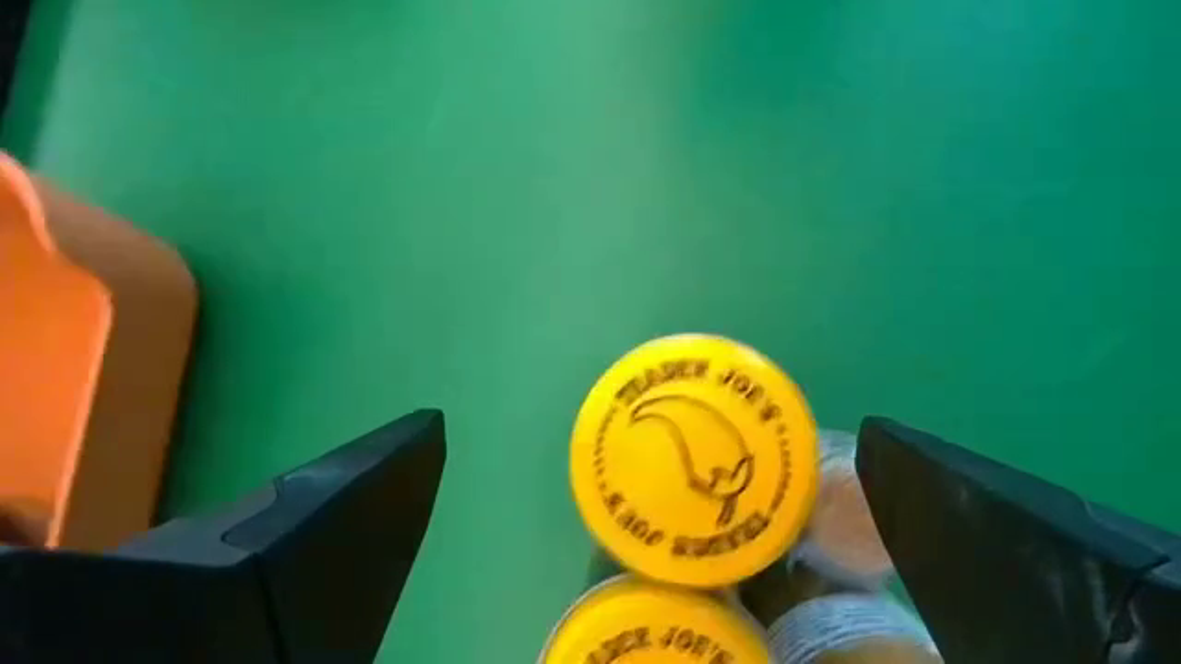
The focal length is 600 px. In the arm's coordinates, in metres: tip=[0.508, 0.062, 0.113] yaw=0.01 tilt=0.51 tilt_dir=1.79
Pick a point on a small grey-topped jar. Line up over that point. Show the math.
Small grey-topped jar: at (840, 626)
Where the gripper would land: (652, 441)
Gap right in the picture ≈ 0.045 m
Gap up in the picture ≈ -0.046 m
Picture right, in the arm's axes = (cos(yaw), sin(yaw)) = (cos(0.01), sin(0.01)) = (1.000, 0.010)
Picture up, in the arm's axes = (-sin(yaw), cos(yaw)) = (-0.010, 1.000)
Move = gap right × picture right + gap up × picture up = 0.045 × (1.000, 0.010) + (-0.046) × (-0.010, 1.000) = (0.045, -0.046) m
Target = tip + move = (0.508, 0.062) + (0.045, -0.046) = (0.553, 0.016) m
Distance to move = √(0.045² + (-0.046)²) = 0.064 m
Lined up before the move (within 0.02 m)? 0.064 ≥ 0.02, so no
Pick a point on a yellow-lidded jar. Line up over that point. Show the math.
Yellow-lidded jar: at (696, 460)
Where the gripper would land: (652, 441)
Gap right in the picture ≈ 0.008 m
Gap up in the picture ≈ -0.004 m
Picture right, in the arm's axes = (cos(yaw), sin(yaw)) = (cos(0.01), sin(0.01)) = (1.000, 0.010)
Picture up, in the arm's axes = (-sin(yaw), cos(yaw)) = (-0.010, 1.000)
Move = gap right × picture right + gap up × picture up = 0.008 × (1.000, 0.010) + (-0.004) × (-0.010, 1.000) = (0.008, -0.004) m
Target = tip + move = (0.508, 0.062) + (0.008, -0.004) = (0.516, 0.058) m
Distance to move = √(0.008² + (-0.004)²) = 0.009 m
Lined up before the move (within 0.02 m)? 0.009 < 0.02, so yes
